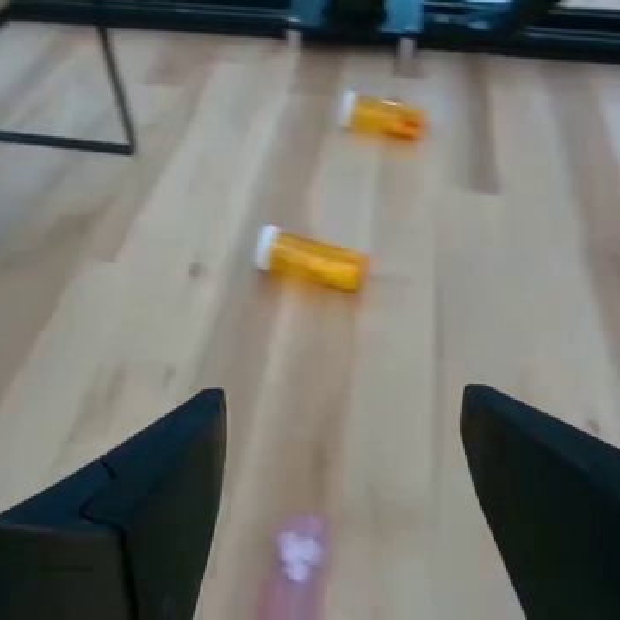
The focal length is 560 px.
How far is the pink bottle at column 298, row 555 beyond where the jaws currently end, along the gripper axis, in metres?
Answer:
0.08m
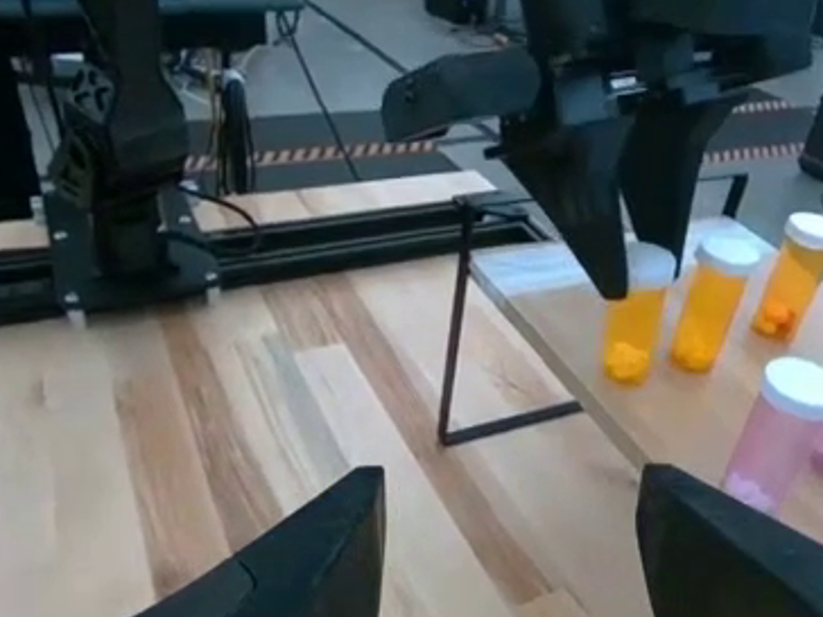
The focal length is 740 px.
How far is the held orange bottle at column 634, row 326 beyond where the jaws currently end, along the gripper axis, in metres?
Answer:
0.21m
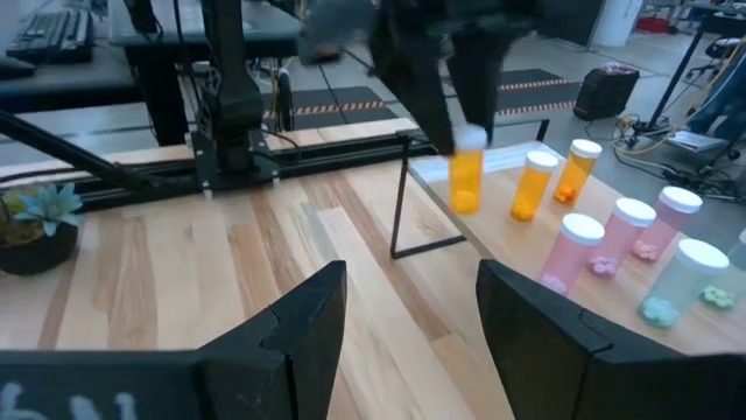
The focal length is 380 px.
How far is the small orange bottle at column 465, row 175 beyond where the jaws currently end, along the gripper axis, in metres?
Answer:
0.16m
